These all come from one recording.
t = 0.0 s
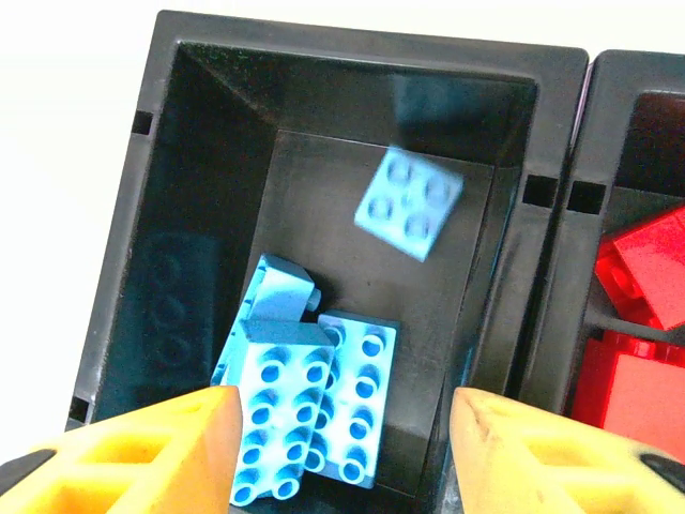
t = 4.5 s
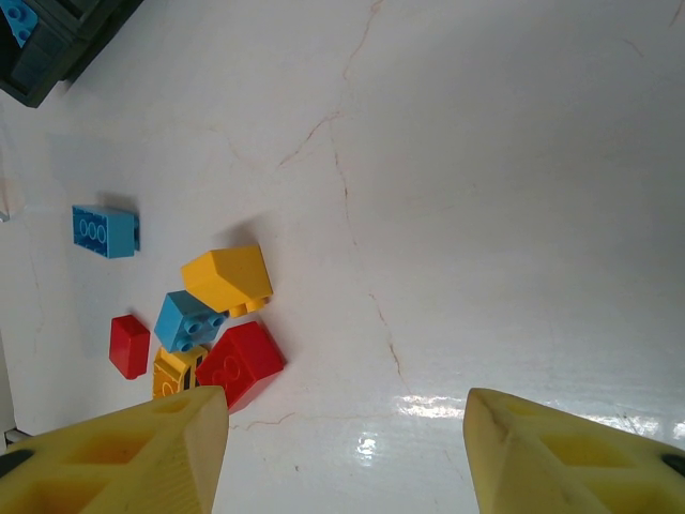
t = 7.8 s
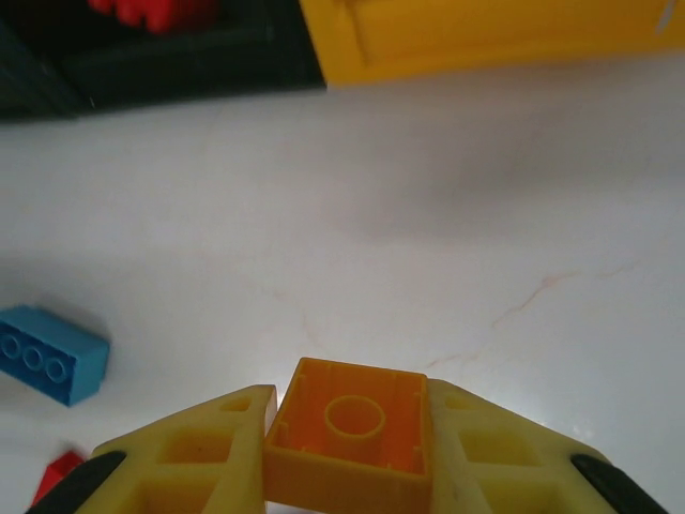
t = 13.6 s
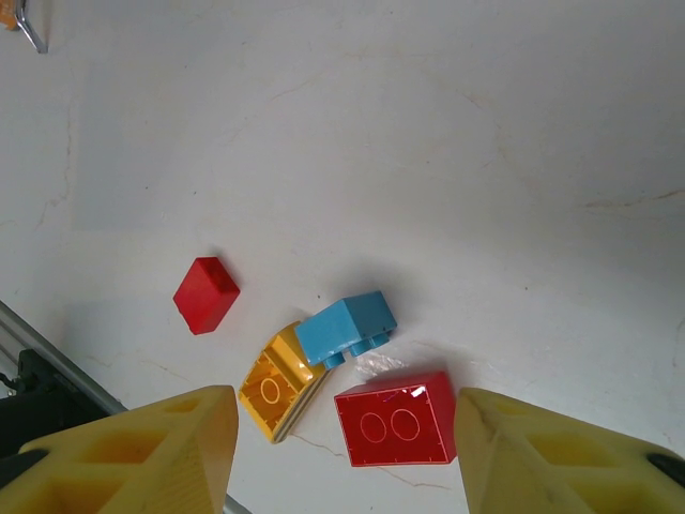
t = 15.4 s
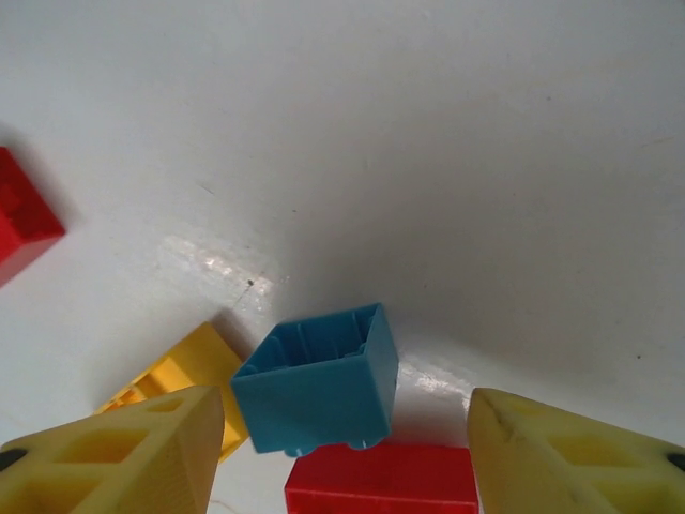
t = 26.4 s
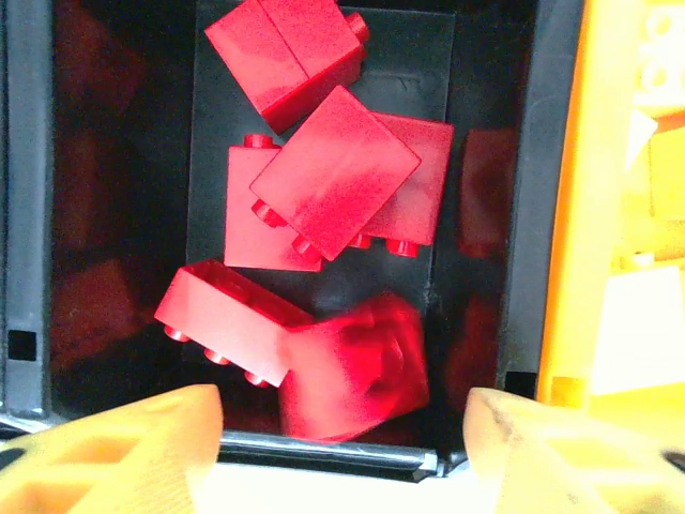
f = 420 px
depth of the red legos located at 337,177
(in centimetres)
11.7 centimetres

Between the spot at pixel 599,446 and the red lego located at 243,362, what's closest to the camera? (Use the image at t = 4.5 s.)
the spot at pixel 599,446

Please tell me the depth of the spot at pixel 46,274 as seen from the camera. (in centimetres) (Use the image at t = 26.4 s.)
9.3 centimetres

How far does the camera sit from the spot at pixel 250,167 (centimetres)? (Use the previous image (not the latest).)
11.2 centimetres

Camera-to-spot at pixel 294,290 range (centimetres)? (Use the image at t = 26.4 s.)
16.9 centimetres

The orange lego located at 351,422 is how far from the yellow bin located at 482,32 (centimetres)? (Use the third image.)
12.2 centimetres

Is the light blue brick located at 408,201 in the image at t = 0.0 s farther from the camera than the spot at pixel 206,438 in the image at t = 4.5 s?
yes

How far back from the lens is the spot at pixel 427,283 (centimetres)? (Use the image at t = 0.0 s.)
17.7 centimetres

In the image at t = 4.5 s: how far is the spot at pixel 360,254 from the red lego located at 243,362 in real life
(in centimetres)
8.4 centimetres

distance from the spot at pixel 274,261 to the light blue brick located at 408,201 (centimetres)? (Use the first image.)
6.0 centimetres

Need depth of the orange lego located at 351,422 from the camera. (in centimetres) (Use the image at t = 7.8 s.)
8.9 centimetres

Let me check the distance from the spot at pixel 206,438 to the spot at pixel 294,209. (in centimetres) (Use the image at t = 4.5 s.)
14.2 centimetres

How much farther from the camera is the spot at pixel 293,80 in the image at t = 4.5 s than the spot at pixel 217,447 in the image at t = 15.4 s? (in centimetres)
11.1 centimetres

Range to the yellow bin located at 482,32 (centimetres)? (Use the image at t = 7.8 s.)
13.2 centimetres

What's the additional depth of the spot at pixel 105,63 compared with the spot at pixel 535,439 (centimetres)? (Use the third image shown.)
9.6 centimetres

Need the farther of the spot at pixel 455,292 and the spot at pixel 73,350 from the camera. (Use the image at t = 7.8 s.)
the spot at pixel 73,350

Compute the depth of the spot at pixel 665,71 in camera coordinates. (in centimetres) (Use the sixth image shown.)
13.5 centimetres

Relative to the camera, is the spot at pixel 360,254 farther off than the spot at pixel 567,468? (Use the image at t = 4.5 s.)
yes

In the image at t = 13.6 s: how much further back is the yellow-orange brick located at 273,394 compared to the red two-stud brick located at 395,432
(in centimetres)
4.1 centimetres

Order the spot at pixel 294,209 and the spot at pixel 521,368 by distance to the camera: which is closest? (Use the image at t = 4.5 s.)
the spot at pixel 521,368

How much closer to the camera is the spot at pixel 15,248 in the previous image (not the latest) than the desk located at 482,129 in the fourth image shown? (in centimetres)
5.7 centimetres

